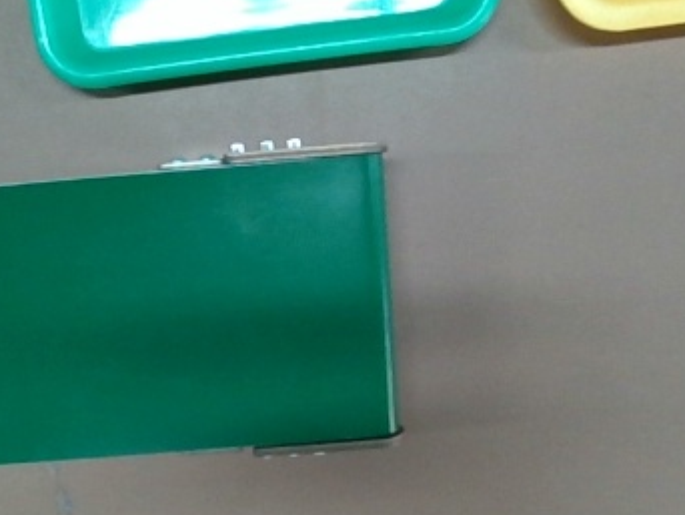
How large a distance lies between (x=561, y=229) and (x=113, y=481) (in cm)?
32.2

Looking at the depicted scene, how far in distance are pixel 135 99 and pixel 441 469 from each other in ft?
0.968

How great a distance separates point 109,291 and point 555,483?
0.999 feet

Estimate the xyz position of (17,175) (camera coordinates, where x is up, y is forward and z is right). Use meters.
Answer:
(0.049, 0.455, -0.194)

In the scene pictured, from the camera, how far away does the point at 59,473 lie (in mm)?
481

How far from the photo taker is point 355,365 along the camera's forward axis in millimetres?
407

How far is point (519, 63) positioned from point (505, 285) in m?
0.129

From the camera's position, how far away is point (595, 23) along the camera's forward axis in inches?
16.96

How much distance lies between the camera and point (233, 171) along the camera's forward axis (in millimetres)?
389

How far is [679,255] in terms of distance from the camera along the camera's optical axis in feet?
1.564

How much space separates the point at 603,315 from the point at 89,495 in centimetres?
34.5

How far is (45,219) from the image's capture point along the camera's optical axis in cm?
38.6

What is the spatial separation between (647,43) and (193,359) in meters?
0.312

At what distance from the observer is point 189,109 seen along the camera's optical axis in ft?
1.489

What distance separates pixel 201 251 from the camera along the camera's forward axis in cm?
39.3

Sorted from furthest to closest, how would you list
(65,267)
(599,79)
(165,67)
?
1. (599,79)
2. (165,67)
3. (65,267)

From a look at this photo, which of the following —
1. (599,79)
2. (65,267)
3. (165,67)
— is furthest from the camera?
(599,79)

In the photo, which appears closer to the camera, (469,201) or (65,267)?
(65,267)

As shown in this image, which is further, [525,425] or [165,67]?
[525,425]

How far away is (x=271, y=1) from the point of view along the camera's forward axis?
1.466 ft

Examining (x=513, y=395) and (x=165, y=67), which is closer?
(x=165, y=67)

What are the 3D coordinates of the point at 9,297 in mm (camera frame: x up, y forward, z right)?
(-21, 390, -172)

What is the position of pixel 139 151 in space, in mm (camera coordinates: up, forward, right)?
(62, 456, -120)
